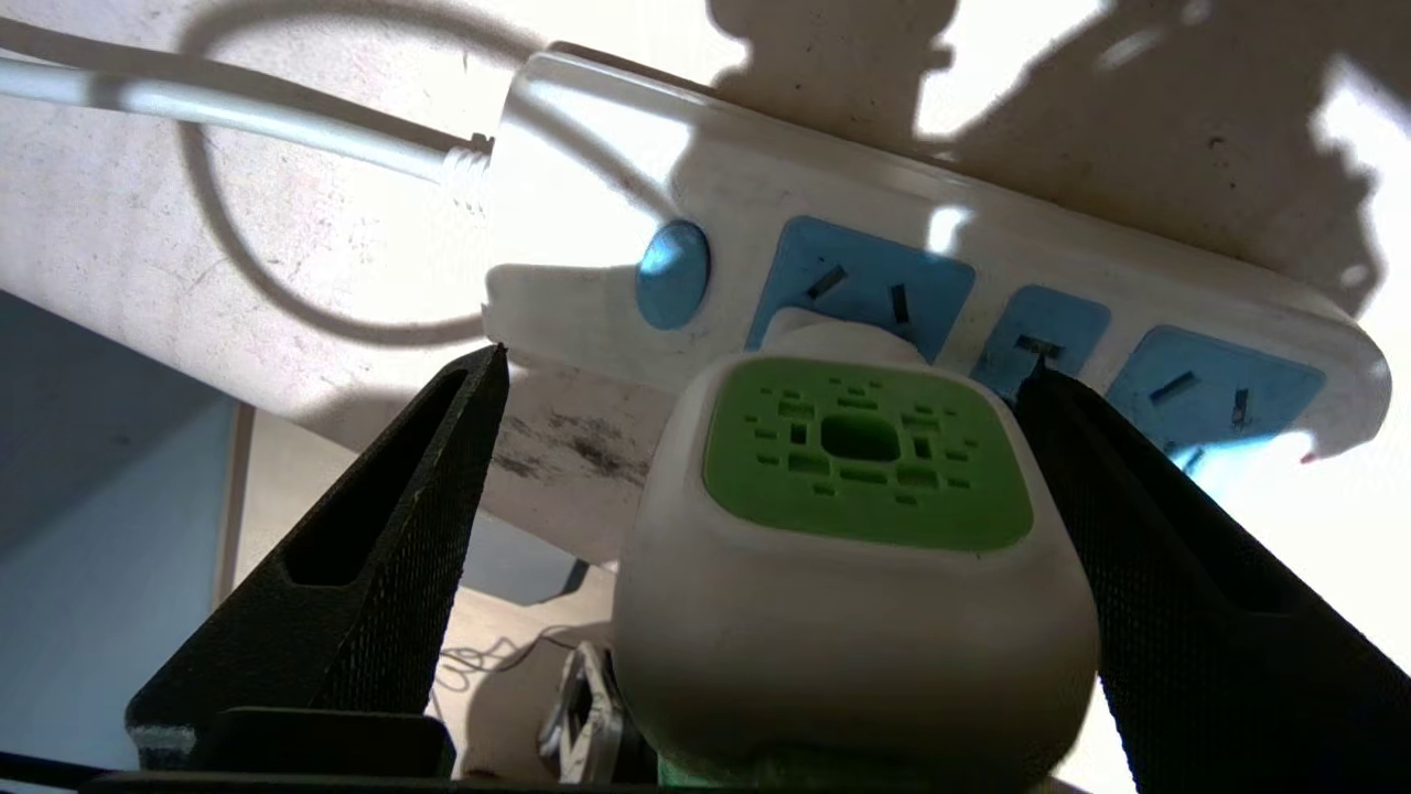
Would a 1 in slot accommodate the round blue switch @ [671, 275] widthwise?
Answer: Yes.
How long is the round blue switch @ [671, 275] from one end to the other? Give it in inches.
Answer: Best guess, 0.8 in.
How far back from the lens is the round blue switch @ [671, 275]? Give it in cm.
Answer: Approximately 13.1 cm.
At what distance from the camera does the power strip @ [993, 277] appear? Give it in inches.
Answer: Looks like 4.9 in.
